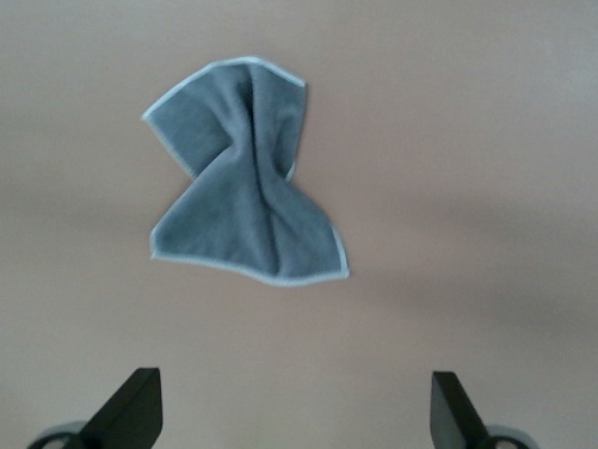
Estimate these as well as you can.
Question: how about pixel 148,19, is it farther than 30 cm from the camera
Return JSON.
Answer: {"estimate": true}

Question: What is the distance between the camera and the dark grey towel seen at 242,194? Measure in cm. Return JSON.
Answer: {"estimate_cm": 48.0}

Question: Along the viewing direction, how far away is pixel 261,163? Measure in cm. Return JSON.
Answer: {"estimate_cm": 46.8}

